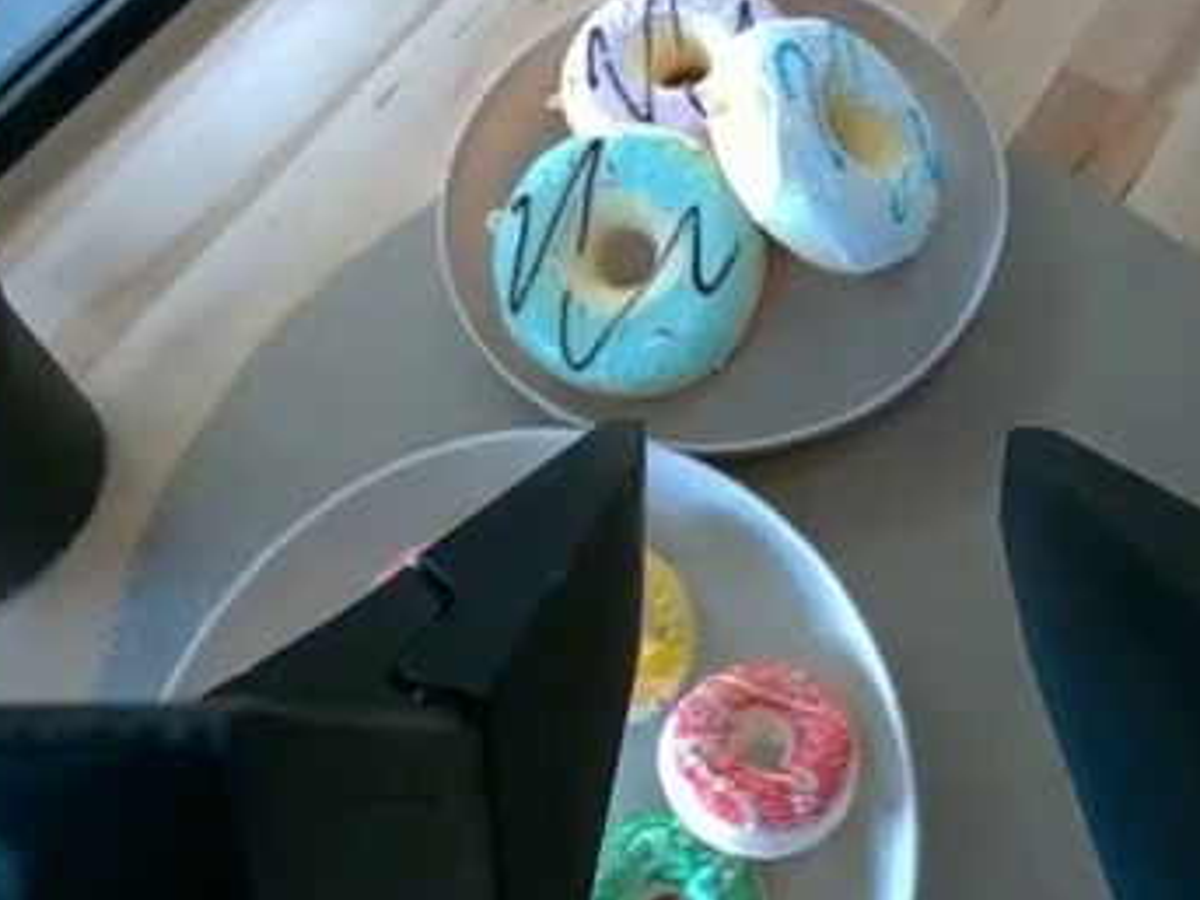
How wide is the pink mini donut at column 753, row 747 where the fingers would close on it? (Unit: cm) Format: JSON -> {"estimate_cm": 4.8}
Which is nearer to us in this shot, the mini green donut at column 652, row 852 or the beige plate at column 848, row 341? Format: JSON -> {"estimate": "mini green donut"}
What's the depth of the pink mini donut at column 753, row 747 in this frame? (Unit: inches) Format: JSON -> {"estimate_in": 11.0}
